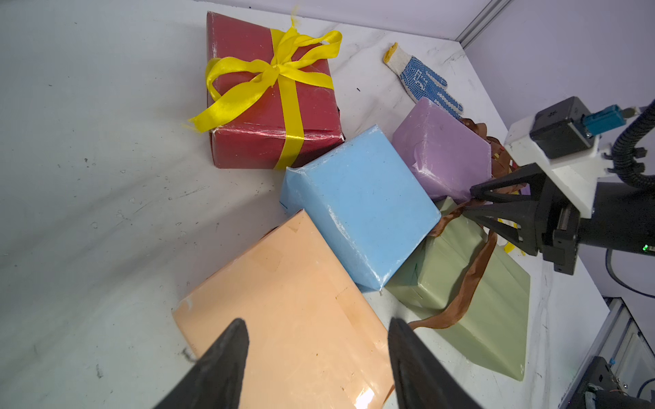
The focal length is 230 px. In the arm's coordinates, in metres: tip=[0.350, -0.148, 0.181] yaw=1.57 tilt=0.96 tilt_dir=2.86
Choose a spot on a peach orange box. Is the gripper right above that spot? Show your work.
Peach orange box: at (284, 311)
Going straight down, the gripper lands at: (275, 323)
Error right in the image ~ 0.006 m
Error up in the image ~ 0.008 m
Image right, in the arm's axes = (cos(yaw), sin(yaw)) = (cos(1.57), sin(1.57)) = (0.001, 1.000)
Image up, in the arm's axes = (-sin(yaw), cos(yaw)) = (-1.000, 0.001)
Move = error right * image right + error up * image up = 0.006 * (0.001, 1.000) + 0.008 * (-1.000, 0.001) = (-0.008, 0.006) m
Goal = tip + move = (0.350, -0.148) + (-0.008, 0.006) = (0.342, -0.142) m
Distance to move = sqrt((-0.008)**2 + 0.006**2) = 0.010 m
Lined up (within 0.02 m)? 0.010 < 0.02, so yes
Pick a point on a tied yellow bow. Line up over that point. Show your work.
Tied yellow bow: at (272, 71)
Going straight down, the gripper lands at: (275, 323)
Error right in the image ~ -0.028 m
Error up in the image ~ 0.211 m
Image right, in the arm's axes = (cos(yaw), sin(yaw)) = (cos(1.57), sin(1.57)) = (0.001, 1.000)
Image up, in the arm's axes = (-sin(yaw), cos(yaw)) = (-1.000, 0.001)
Move = error right * image right + error up * image up = -0.028 * (0.001, 1.000) + 0.211 * (-1.000, 0.001) = (-0.211, -0.028) m
Goal = tip + move = (0.350, -0.148) + (-0.211, -0.028) = (0.139, -0.176) m
Distance to move = sqrt((-0.211)**2 + (-0.028)**2) = 0.213 m
Lined up before moving (within 0.02 m)? 0.213 >= 0.02, so no
